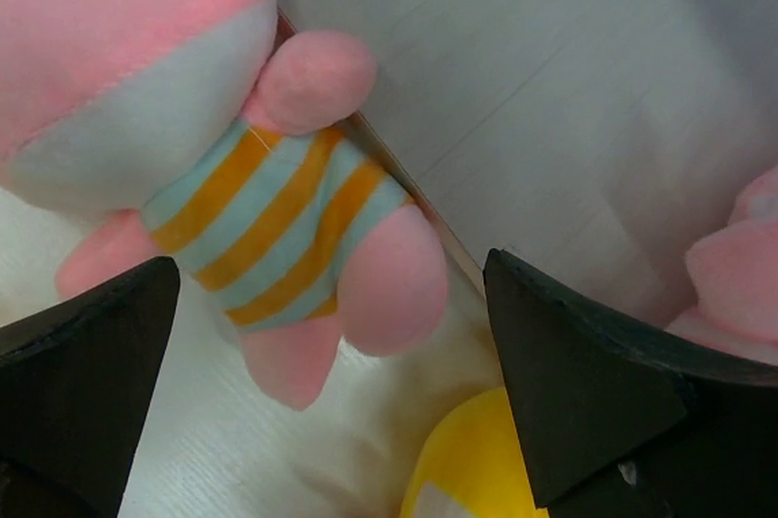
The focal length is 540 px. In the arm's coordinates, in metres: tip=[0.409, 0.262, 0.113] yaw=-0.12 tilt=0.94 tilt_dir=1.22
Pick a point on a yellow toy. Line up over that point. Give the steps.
Yellow toy: at (472, 476)
Where the gripper would land: (313, 258)
Gap right in the image ≈ 0.061 m
Gap up in the image ≈ -0.083 m
Image right, in the arm's axes = (cos(yaw), sin(yaw)) = (cos(-0.12), sin(-0.12)) = (0.993, -0.120)
Image up, in the arm's axes = (-sin(yaw), cos(yaw)) = (0.120, 0.993)
Move = gap right × image right + gap up × image up = 0.061 × (0.993, -0.120) + (-0.083) × (0.120, 0.993) = (0.051, -0.090) m
New position = tip + move = (0.409, 0.262) + (0.051, -0.090) = (0.460, 0.172) m
Length of the move = √(0.051² + (-0.090)²) = 0.103 m
Lined up already (within 0.02 m)? 0.103 ≥ 0.02, so no
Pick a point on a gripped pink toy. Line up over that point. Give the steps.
Gripped pink toy: at (98, 7)
Where the gripper would land: (313, 258)
Gap right in the image ≈ -0.059 m
Gap up in the image ≈ 0.062 m
Image right, in the arm's axes = (cos(yaw), sin(yaw)) = (cos(-0.12), sin(-0.12)) = (0.993, -0.120)
Image up, in the arm's axes = (-sin(yaw), cos(yaw)) = (0.120, 0.993)
Move = gap right × image right + gap up × image up = -0.059 × (0.993, -0.120) + 0.062 × (0.120, 0.993) = (-0.051, 0.069) m
New position = tip + move = (0.409, 0.262) + (-0.051, 0.069) = (0.358, 0.331) m
Length of the move = √((-0.051)² + 0.069²) = 0.086 m
Lined up already (within 0.02 m)? 0.086 ≥ 0.02, so no
